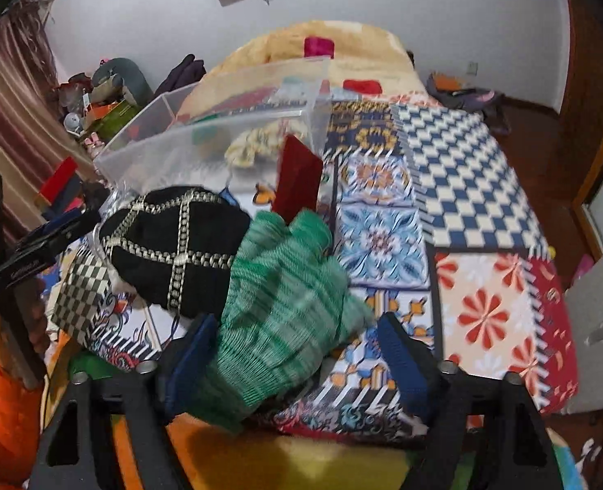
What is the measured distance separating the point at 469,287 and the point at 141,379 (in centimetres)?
18.2

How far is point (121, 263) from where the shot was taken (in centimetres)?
12.4

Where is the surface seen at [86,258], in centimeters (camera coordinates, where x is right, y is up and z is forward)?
(-27.1, -1.4, 23.3)

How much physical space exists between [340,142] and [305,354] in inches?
8.28

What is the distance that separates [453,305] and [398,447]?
0.09 m

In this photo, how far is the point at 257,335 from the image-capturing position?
0.348 feet

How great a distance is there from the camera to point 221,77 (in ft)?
0.91

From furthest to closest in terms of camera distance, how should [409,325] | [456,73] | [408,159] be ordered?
[456,73] > [408,159] > [409,325]

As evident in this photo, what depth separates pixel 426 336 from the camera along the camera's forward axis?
13.0 centimetres

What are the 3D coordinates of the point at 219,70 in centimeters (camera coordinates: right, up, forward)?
(-27.1, 59.2, 67.3)

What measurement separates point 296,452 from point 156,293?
4.59 inches

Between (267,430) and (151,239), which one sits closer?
(267,430)

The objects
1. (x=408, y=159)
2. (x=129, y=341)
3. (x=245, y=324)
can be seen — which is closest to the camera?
(x=245, y=324)

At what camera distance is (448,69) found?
43.99 inches

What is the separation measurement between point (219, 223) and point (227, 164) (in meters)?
0.08

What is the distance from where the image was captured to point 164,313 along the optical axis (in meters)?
0.17

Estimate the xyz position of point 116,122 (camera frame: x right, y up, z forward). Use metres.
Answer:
(-1.215, 0.824, 1.194)

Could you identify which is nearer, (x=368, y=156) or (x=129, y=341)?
(x=129, y=341)

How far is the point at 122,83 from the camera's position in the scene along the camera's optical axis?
1157 mm

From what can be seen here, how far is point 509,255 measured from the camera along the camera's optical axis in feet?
0.47

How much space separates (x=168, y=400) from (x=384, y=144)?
0.26 metres

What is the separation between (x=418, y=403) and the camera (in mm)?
62

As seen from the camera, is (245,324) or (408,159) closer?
(245,324)
